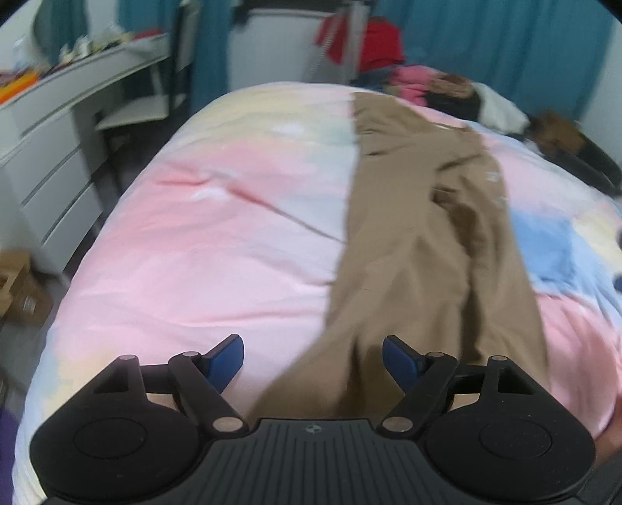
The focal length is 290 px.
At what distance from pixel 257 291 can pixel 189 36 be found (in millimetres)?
1275

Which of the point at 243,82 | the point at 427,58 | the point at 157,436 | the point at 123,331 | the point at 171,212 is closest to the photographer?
the point at 157,436

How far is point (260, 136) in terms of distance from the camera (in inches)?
14.32

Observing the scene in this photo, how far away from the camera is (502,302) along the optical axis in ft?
0.723

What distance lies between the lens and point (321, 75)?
1303 mm

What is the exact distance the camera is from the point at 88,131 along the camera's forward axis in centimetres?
107.1

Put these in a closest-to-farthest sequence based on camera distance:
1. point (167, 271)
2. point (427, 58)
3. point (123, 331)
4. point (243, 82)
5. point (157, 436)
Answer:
point (157, 436) → point (123, 331) → point (167, 271) → point (427, 58) → point (243, 82)

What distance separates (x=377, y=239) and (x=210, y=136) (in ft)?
0.913

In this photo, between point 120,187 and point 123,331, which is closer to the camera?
point 123,331

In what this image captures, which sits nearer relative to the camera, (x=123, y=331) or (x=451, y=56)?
(x=123, y=331)

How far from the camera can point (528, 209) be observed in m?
0.382

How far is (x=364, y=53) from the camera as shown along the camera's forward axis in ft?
3.285

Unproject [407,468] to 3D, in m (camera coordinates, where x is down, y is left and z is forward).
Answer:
(0.040, -0.019, 0.046)

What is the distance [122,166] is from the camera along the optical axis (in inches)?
53.70

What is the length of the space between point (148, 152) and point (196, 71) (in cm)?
55.5

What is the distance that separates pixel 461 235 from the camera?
286 millimetres

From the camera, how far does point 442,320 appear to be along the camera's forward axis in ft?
0.705

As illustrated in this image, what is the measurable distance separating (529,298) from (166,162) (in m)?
0.452

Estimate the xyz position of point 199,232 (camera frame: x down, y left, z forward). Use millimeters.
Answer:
(-34, 106, 252)

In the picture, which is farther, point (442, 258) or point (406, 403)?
point (442, 258)

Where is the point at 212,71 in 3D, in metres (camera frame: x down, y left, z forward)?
(-1.082, 0.555, 1.243)

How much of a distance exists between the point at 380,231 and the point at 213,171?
20.0 centimetres

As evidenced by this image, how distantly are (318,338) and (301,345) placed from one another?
0.050ft
